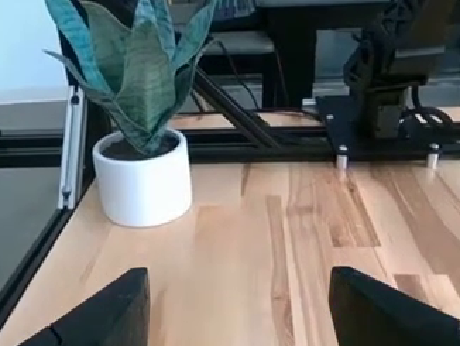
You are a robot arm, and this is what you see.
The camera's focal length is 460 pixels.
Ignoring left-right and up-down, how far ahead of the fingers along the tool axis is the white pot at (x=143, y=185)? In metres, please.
approx. 0.325 m
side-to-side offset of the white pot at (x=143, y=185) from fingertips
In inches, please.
2.7 in to the left
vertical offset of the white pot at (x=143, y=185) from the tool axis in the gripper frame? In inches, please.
3.1 in down
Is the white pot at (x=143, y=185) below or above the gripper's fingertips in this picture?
above
